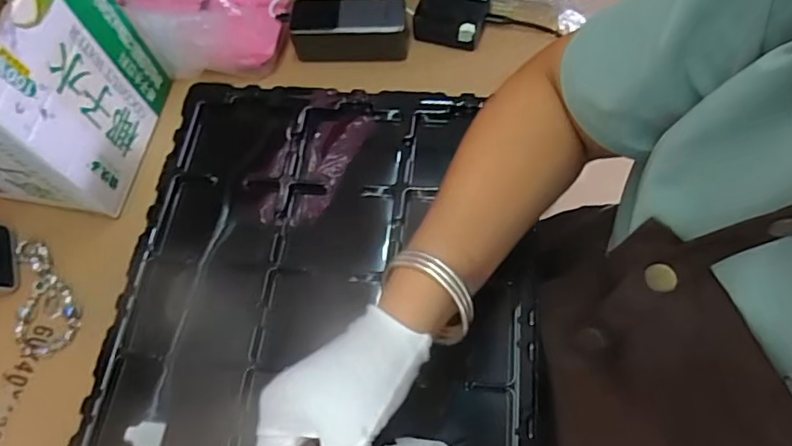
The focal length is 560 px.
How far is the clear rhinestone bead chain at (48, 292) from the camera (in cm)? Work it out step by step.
Endpoints: (38, 240), (38, 360)
True size ≈ 11.7 cm
Apparent size = 360 - 240 = 120 px
Depth = focal length × true size / apparent size = 560 × 11.7 / 120 = 54.6 cm
